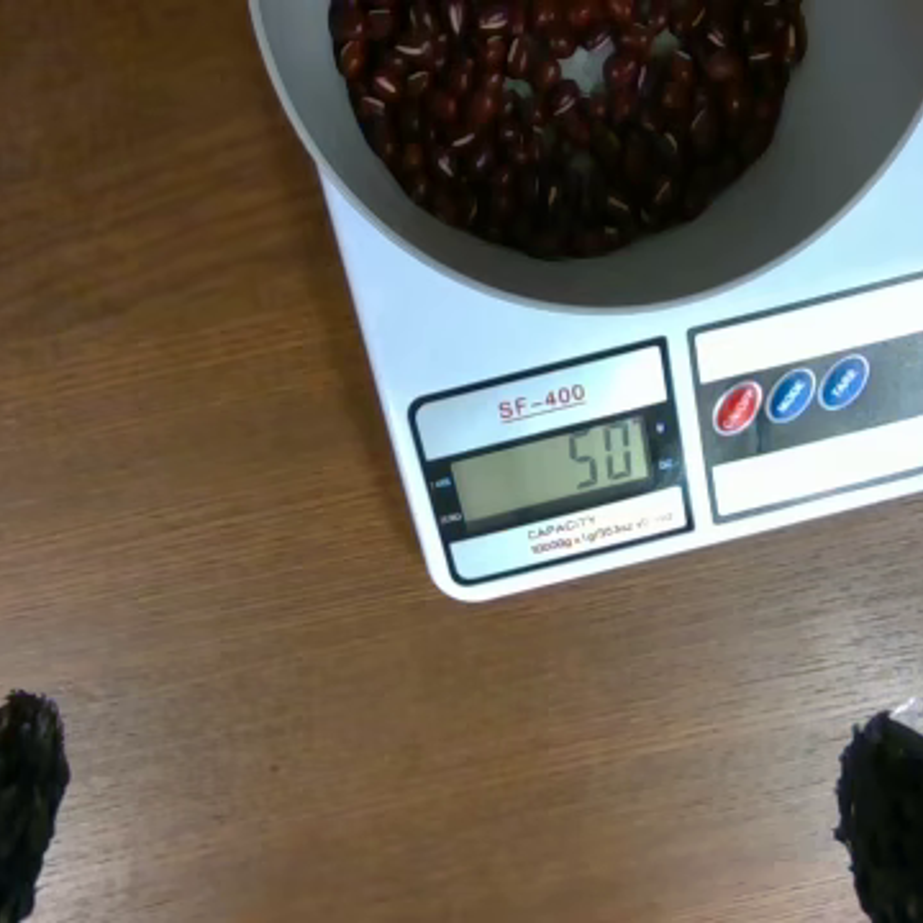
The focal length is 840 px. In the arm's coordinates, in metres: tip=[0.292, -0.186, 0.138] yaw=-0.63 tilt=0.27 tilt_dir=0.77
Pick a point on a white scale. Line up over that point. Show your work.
White scale: at (616, 437)
Spot straight below the gripper: (444, 496)
Gap right in the image ≈ 0.045 m
Gap up in the image ≈ 0.016 m
Image right, in the arm's axes = (cos(yaw), sin(yaw)) = (cos(-0.63), sin(-0.63)) = (0.808, -0.589)
Image up, in the arm's axes = (-sin(yaw), cos(yaw)) = (0.589, 0.808)
Move = gap right · image right + gap up · image up = 0.045 · (0.808, -0.589) + 0.016 · (0.589, 0.808) = (0.046, -0.014) m
New position = tip + move = (0.292, -0.186) + (0.046, -0.014) = (0.338, -0.200) m
Distance to move = √(0.046² + (-0.014)²) = 0.048 m
Lined up before moving (within 0.02 m)? 0.048 ≥ 0.02, so no
